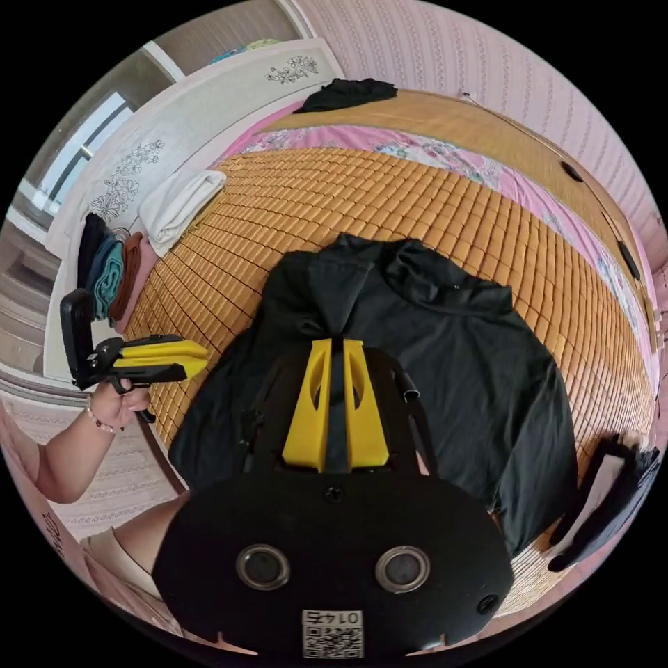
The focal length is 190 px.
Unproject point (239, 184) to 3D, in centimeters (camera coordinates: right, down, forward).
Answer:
(-24.6, -40.2, 37.3)

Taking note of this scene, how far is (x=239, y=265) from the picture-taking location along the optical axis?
0.941 ft

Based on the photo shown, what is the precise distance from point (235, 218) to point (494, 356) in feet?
1.605

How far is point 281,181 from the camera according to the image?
1.059ft

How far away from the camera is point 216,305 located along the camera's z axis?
28.0 centimetres

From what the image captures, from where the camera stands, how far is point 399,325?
0.204 meters

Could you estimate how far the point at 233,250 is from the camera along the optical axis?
0.299m

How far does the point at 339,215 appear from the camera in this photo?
0.861 ft

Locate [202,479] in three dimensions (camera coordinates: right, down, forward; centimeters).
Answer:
(-21.0, 22.3, 21.9)

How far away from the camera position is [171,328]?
0.301 meters

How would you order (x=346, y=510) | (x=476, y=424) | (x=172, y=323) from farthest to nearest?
(x=172, y=323) > (x=476, y=424) > (x=346, y=510)

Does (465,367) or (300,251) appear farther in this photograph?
(300,251)

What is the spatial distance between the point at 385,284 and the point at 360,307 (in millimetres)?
41

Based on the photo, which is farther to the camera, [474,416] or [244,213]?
[244,213]

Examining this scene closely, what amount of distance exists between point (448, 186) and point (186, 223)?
0.572 m

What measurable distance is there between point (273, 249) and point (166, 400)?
0.331 metres

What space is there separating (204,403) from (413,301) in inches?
12.09

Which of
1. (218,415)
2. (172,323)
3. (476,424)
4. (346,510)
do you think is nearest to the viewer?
(346,510)

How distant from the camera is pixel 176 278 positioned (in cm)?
33.7

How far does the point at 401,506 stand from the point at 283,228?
345 millimetres

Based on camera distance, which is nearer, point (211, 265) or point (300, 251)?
point (300, 251)

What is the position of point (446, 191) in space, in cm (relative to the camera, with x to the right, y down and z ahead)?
(18.5, -24.5, 23.4)

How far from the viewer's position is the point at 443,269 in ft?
0.649
